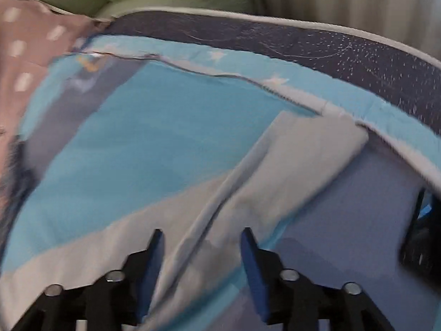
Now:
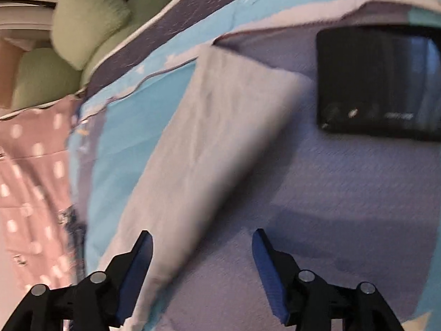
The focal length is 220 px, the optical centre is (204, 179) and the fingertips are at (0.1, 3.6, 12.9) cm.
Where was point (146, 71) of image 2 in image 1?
[226, 65]
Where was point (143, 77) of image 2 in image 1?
[222, 70]
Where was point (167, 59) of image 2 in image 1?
[268, 76]
